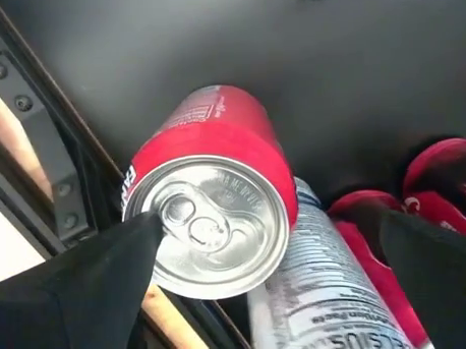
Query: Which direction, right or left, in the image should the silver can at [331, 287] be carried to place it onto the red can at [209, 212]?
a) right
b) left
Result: b)
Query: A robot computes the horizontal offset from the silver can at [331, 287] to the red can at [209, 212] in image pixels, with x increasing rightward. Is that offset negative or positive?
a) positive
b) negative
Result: b)
